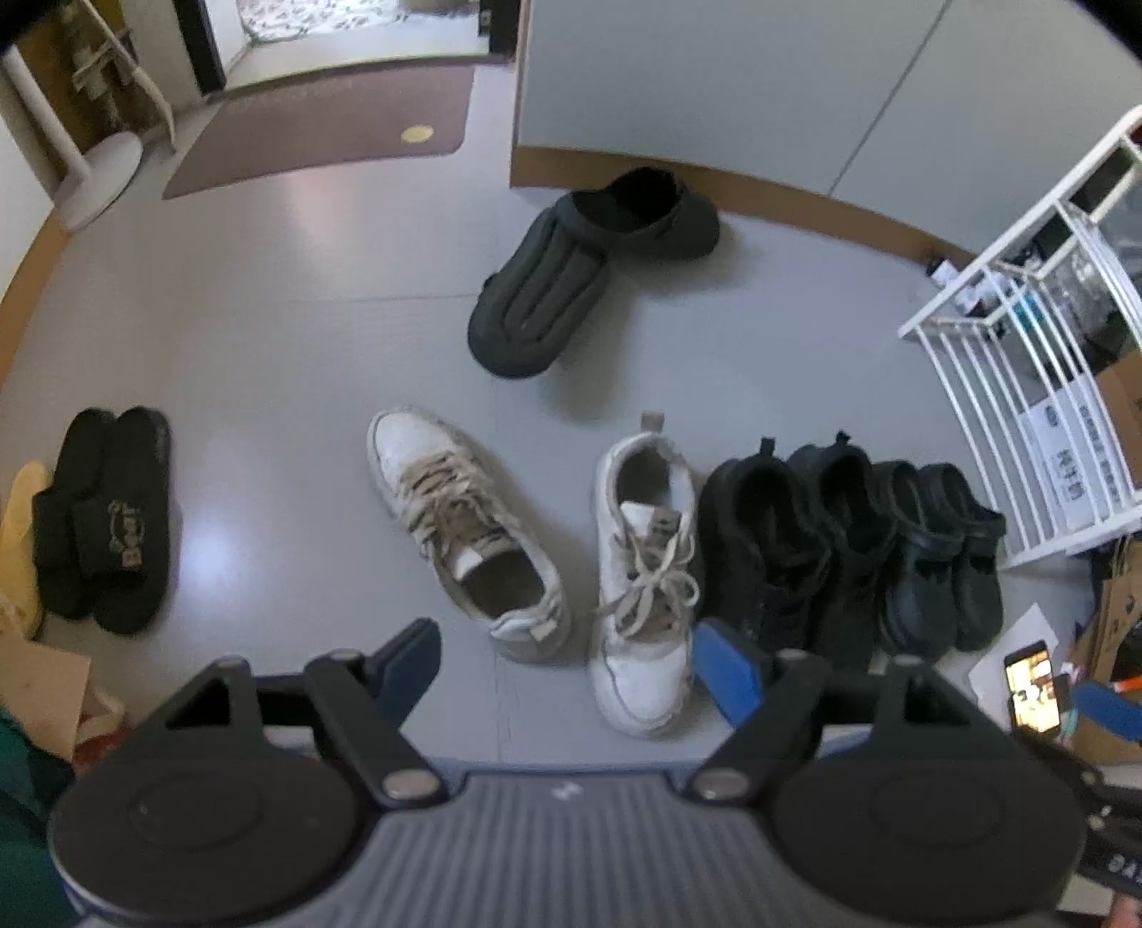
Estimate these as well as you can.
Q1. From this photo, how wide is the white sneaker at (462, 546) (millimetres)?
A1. My estimate is 79 millimetres.

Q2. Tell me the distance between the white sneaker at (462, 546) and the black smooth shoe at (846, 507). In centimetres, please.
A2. It comes to 43.1 centimetres.

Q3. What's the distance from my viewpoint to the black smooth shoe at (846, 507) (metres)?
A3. Depth: 0.557 metres.

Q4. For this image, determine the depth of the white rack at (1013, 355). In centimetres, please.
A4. Its depth is about 75.3 centimetres.

